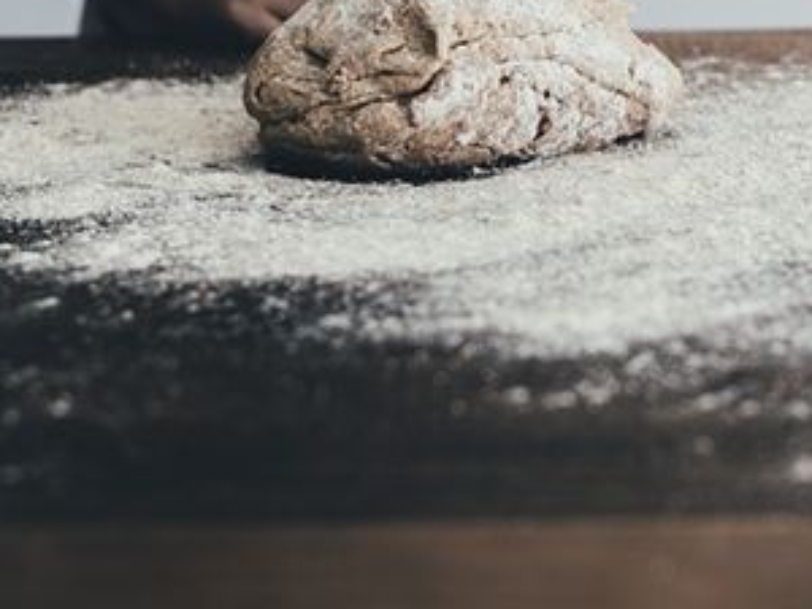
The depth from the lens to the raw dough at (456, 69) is 1.6 metres.
